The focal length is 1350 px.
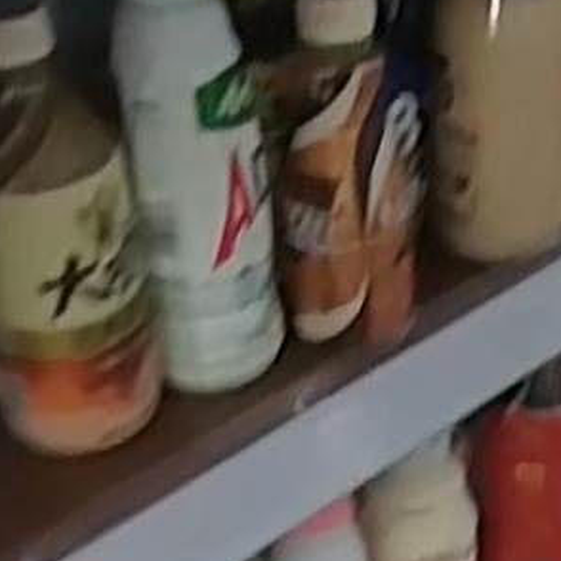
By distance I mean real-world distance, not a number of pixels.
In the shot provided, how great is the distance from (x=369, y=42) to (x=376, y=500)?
282mm

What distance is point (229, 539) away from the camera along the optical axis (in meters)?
0.577

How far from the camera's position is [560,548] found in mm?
840

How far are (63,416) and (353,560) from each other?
0.224 m

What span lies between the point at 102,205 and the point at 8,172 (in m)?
0.039

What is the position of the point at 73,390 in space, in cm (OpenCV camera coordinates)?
(-8.6, 4.6, 56.3)

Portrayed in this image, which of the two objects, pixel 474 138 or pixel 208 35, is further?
pixel 474 138

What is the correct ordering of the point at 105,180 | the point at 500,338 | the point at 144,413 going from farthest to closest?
the point at 500,338
the point at 144,413
the point at 105,180

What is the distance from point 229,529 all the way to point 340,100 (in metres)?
0.189

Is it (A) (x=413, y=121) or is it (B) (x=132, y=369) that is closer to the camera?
(B) (x=132, y=369)

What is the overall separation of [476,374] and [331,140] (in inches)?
5.79

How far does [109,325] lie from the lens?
556mm

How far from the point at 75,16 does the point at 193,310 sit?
0.425 ft

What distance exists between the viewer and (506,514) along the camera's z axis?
81.0 centimetres

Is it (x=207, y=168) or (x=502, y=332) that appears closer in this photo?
(x=207, y=168)

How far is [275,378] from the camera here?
618mm

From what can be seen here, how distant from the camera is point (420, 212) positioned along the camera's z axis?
0.697 metres

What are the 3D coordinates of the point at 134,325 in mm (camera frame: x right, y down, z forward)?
(-61, 19, 567)

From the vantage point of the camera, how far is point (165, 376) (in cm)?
60.5

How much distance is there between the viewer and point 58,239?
0.525 m

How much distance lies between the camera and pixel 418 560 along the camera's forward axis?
760 millimetres

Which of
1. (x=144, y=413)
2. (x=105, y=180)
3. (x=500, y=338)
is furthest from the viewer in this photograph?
(x=500, y=338)

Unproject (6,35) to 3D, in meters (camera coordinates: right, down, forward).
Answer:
(-0.100, -0.089, 0.507)
